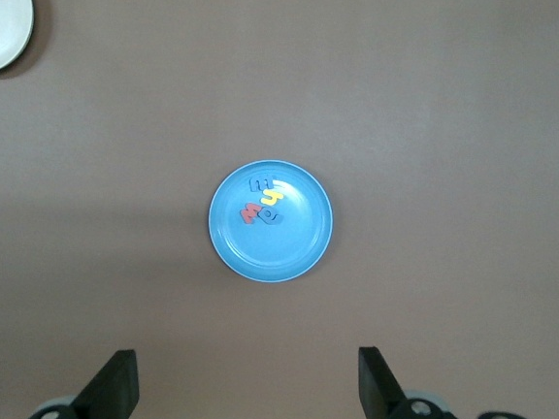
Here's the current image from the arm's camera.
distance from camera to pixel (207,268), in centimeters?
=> 63.0 cm, roughly.
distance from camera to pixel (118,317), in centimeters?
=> 63.9 cm, roughly.
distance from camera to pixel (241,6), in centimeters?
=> 58.8 cm, roughly.
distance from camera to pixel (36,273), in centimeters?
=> 63.4 cm, roughly.
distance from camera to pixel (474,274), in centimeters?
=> 62.7 cm, roughly.
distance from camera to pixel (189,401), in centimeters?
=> 65.0 cm, roughly.
